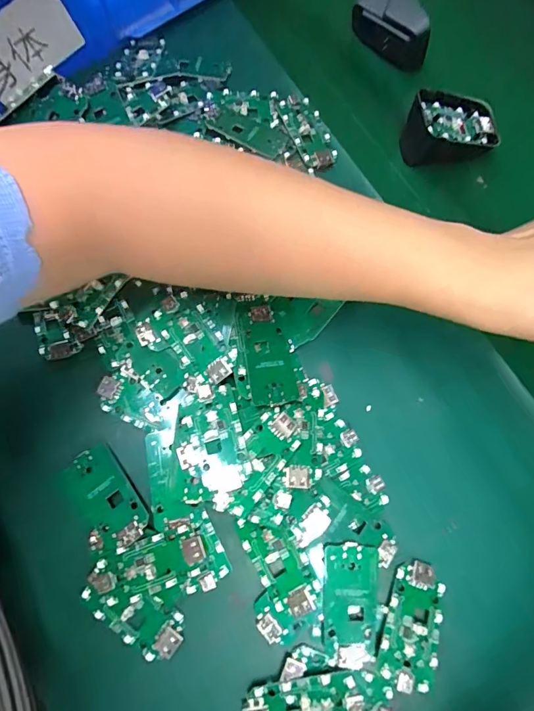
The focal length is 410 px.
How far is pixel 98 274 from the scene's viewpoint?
8.65 inches

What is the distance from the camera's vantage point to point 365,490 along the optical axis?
0.853 feet

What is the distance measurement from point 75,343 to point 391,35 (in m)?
0.344

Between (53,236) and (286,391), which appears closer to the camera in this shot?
(53,236)

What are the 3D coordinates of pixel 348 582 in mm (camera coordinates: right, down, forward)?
(47, 131, 239)

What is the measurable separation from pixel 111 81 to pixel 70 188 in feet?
0.618

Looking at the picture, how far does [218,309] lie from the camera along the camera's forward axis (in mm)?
267

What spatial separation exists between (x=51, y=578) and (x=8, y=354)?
14.5cm

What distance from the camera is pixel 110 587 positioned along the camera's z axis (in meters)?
0.241

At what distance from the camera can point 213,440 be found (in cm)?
24.5

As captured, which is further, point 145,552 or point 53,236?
point 145,552

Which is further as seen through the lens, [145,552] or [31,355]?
[31,355]

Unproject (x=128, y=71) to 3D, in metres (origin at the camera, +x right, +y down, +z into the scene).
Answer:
(-0.106, -0.218, 0.317)

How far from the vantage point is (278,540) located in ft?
0.812

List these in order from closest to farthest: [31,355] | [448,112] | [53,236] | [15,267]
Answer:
[15,267], [53,236], [31,355], [448,112]

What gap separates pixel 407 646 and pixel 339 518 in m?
0.077

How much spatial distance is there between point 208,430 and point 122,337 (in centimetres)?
9.1

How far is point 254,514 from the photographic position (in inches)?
9.55

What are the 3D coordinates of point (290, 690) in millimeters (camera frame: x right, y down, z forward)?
(13, 186, 229)

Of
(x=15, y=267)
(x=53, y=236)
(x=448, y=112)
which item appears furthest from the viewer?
(x=448, y=112)

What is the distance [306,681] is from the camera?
230mm

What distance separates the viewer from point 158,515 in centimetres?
24.9

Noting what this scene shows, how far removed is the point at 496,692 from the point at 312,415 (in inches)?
7.97
